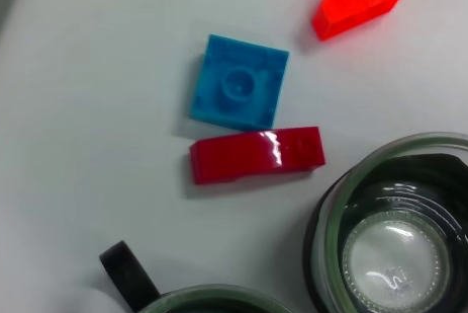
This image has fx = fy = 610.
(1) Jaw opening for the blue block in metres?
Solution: approximately 0.032m
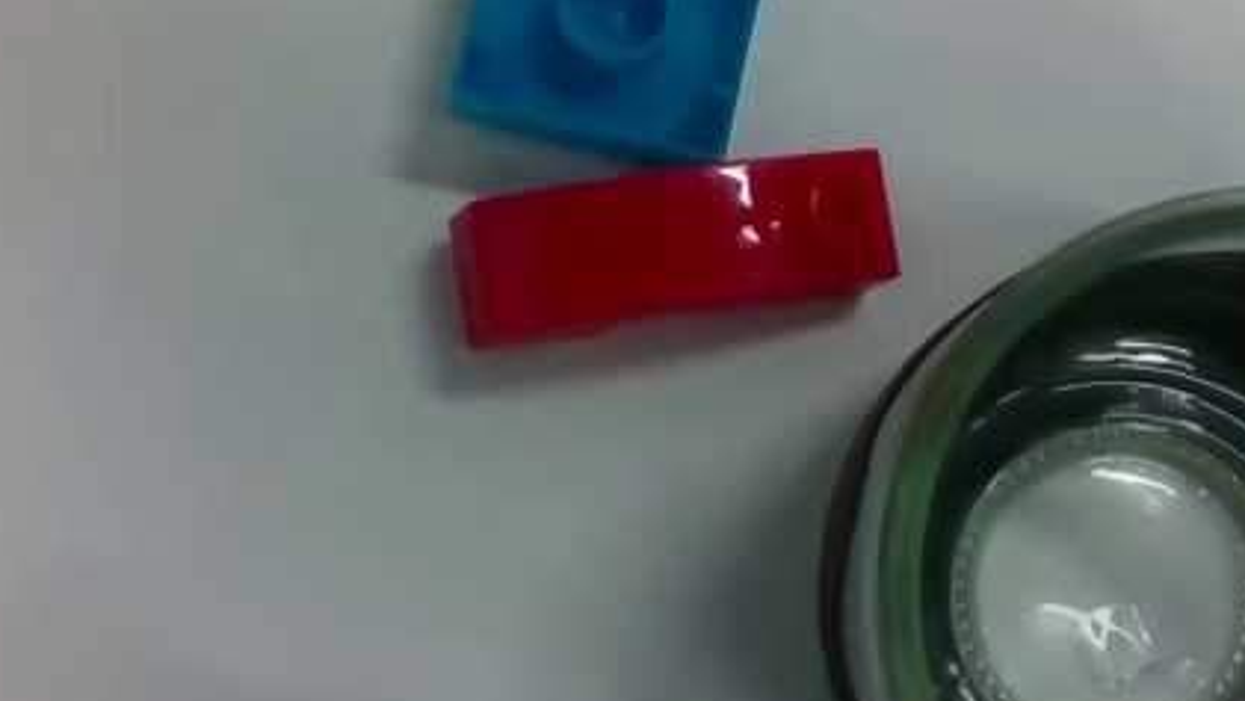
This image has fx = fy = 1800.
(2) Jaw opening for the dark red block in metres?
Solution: approximately 0.017m
